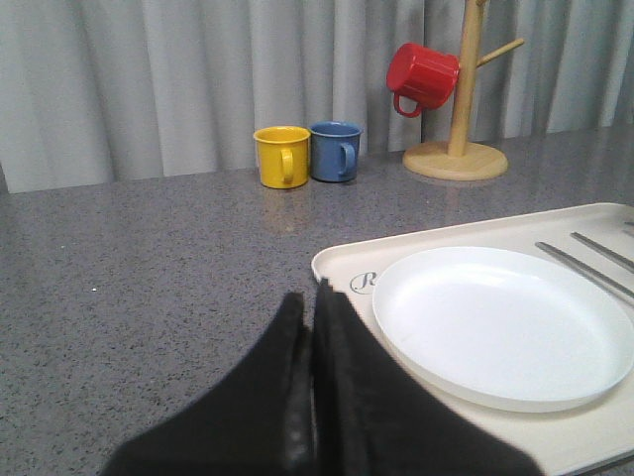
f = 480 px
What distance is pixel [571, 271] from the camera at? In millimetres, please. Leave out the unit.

445

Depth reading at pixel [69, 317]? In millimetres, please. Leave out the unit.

397

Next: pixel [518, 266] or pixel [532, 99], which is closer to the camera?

pixel [518, 266]

